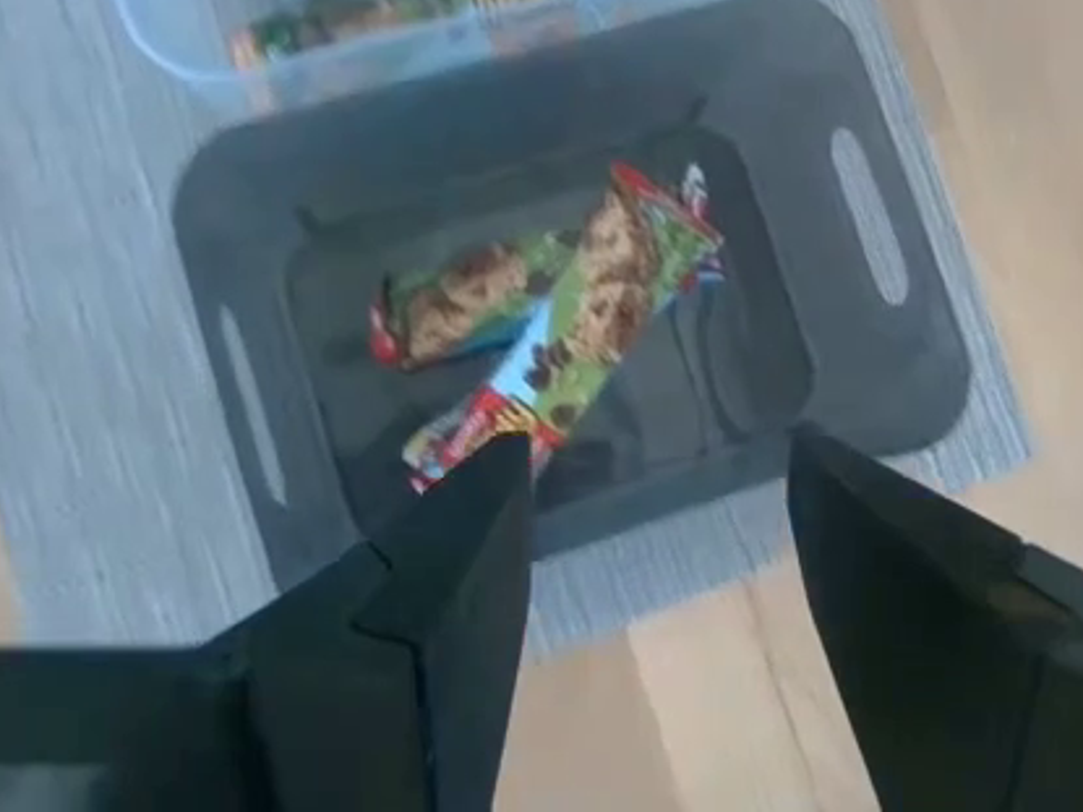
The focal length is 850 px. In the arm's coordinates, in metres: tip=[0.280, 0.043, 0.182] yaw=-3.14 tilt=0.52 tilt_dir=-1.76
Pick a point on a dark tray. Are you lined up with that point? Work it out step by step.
Dark tray: at (345, 189)
Going straight down, the gripper lands at: (541, 470)
Error right in the image: about -0.067 m
Error up in the image: about 0.093 m
Image right, in the arm's axes = (cos(yaw), sin(yaw)) = (cos(-3.14), sin(-3.14)) = (-1.000, -0.002)
Image up, in the arm's axes = (-sin(yaw), cos(yaw)) = (0.002, -1.000)
Move = error right * image right + error up * image up = -0.067 * (-1.000, -0.002) + 0.093 * (0.002, -1.000) = (0.067, -0.093) m
Target = tip + move = (0.280, 0.043) + (0.067, -0.093) = (0.347, -0.050) m
Length of the move = sqrt(0.067^2 + (-0.093)^2) = 0.115 m
Lined up (within 0.02 m)? 0.115 >= 0.02, so no
